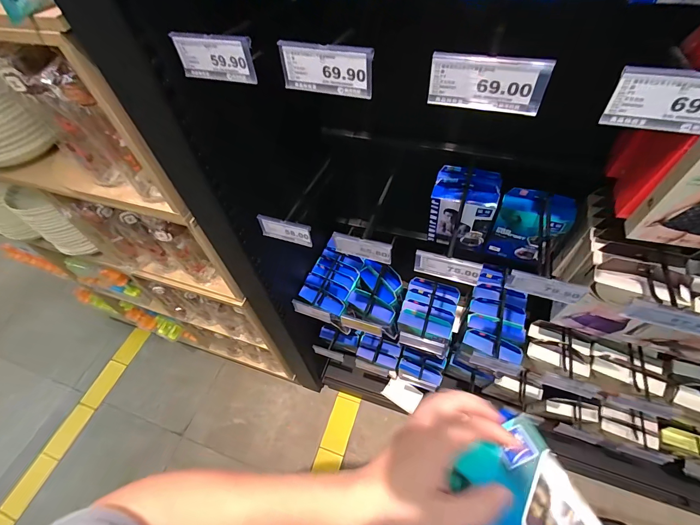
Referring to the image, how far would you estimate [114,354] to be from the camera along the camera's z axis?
141.8 cm

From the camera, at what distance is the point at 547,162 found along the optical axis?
647 millimetres

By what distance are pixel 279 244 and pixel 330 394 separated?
0.809 m

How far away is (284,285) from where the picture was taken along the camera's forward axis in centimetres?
84.2

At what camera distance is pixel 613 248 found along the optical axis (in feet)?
1.824

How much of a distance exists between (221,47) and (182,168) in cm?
21.0

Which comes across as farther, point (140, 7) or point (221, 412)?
point (221, 412)

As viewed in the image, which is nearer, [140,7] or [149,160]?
[140,7]

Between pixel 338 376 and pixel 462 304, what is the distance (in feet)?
1.784

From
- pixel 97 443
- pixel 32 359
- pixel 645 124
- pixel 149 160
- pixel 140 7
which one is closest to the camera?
pixel 645 124

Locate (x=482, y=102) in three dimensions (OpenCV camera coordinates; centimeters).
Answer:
(12.6, -15.2, 32.7)

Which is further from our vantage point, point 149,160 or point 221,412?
point 221,412

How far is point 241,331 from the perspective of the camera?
108.4 centimetres

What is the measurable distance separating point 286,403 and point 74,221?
927 mm

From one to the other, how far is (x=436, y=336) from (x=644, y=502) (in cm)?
89.0

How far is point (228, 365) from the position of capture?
1400 millimetres

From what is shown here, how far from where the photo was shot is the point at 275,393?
4.432 feet

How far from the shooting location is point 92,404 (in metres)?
1.346

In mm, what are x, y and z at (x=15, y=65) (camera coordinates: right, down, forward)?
(-470, -277, 483)

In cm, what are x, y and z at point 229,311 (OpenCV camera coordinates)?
(-34.8, 14.3, 99.3)

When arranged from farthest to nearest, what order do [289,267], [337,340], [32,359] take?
[32,359] > [337,340] > [289,267]

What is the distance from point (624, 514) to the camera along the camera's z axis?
41.14 inches

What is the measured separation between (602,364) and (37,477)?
1792 millimetres
